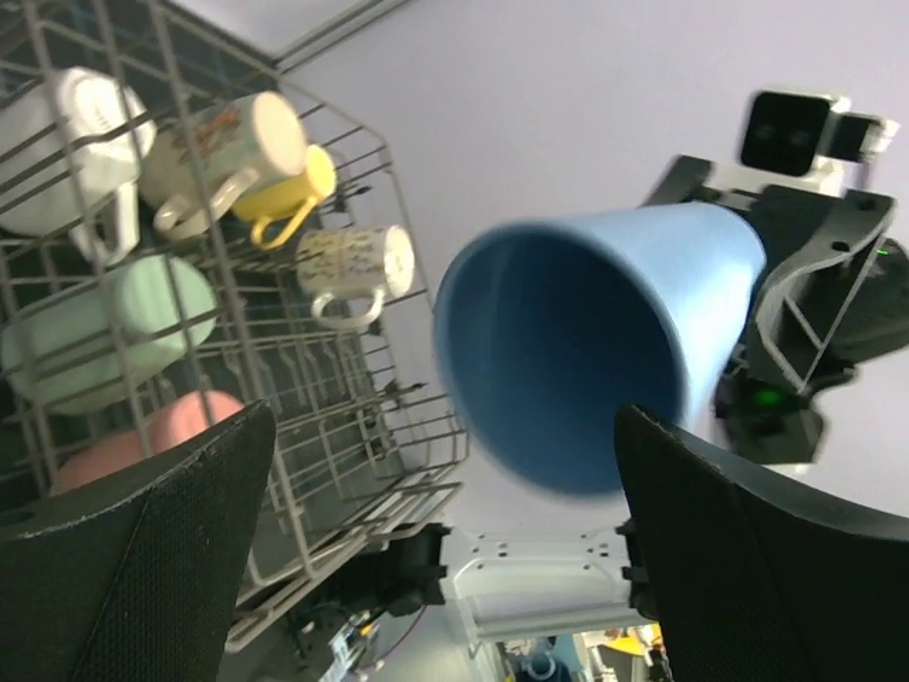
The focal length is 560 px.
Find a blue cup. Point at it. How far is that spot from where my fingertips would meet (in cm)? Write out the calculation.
Where the fingertips would meet: pixel (443, 412), depth: about 14.9 cm
Blue cup: pixel (573, 318), depth: about 19.5 cm
Forward = object depth - fingertip depth = 19.5 - 14.9 = 4.6 cm
Right of the fingertips: about 4.4 cm
Down from the fingertips: about -2.7 cm
Total distance = sqrt(forward^2 + right^2 + down^2) = sqrt(4.6^2 + 4.4^2 + (-2.7)^2) = 6.9 cm
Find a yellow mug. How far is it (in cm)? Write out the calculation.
Position in the image: (291, 199)
Edge pixels: (251, 229), (334, 166)
Size in the image = sqrt((334 - 251)^2 + (229 - 166)^2) = 104 px
Physical size: about 11.9 cm
Distance = focal length * physical size / size in the image = 560 * 11.9 / 104 = 64.1 cm
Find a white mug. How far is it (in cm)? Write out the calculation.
Position in the image: (348, 263)
Edge pixels: (299, 280), (414, 276)
Size in the image = sqrt((414 - 299)^2 + (280 - 276)^2) = 115 px
Physical size: about 13.9 cm
Distance = focal length * physical size / size in the image = 560 * 13.9 / 115 = 67.7 cm
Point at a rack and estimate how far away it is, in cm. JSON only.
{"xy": [371, 446], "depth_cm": 78.9}
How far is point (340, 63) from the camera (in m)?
0.912
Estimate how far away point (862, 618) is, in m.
0.061
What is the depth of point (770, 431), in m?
0.361
